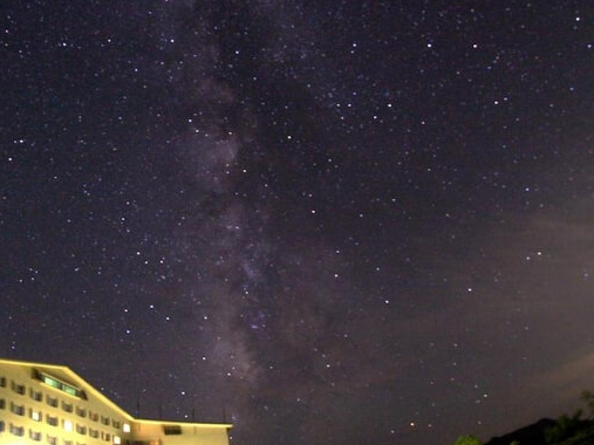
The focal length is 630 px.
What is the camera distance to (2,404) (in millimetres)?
40309

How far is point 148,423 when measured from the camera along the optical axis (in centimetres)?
6159

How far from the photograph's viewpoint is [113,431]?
56753 mm

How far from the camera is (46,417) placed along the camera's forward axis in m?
45.6

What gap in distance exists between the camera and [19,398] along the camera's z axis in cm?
4235

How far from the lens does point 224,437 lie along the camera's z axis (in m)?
65.4

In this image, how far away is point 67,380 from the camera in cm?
5077

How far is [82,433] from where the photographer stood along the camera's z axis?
2007 inches
